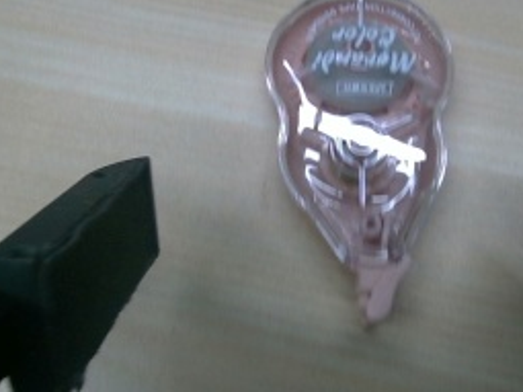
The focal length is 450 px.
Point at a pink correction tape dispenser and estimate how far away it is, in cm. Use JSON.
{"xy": [357, 58], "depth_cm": 11.7}
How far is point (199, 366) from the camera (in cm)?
9.9
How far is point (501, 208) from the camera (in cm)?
11.5
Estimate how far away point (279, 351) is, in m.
0.100
